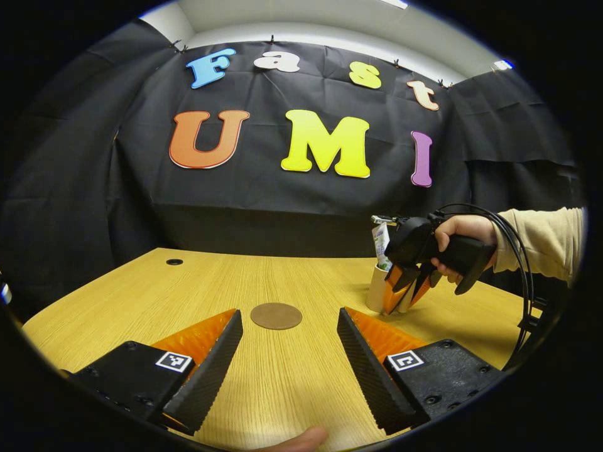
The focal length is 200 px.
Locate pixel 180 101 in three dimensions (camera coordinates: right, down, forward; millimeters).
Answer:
(-465, -564, 533)

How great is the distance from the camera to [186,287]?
1.158 ft

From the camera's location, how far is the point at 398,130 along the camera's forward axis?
0.73 meters

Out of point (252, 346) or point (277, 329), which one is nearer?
point (252, 346)

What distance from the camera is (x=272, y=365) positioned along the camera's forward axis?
0.18 meters

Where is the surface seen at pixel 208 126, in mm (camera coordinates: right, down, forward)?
(-327, -407, 579)

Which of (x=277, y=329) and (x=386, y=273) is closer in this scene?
(x=277, y=329)

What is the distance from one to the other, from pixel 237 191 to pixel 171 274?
0.36 meters

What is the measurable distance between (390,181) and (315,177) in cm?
31.5

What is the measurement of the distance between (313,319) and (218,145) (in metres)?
0.65

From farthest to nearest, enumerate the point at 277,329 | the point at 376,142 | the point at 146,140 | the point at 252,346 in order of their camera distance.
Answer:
the point at 376,142 > the point at 146,140 > the point at 277,329 > the point at 252,346

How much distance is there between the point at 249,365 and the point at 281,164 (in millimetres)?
645

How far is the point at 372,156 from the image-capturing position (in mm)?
724

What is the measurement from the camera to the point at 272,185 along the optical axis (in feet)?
2.14

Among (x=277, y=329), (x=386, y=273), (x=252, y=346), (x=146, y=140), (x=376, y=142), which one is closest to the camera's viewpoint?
(x=252, y=346)

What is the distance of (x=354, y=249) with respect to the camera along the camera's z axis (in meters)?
0.75

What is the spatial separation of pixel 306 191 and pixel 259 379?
0.62 m

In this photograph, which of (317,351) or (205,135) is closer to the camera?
(317,351)

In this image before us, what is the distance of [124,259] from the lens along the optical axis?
1.613 feet

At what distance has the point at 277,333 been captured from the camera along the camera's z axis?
25.7 centimetres

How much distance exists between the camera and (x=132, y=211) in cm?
50.8

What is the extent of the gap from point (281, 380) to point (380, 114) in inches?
40.14

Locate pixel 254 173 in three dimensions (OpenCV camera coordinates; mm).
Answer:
(-154, -199, 636)
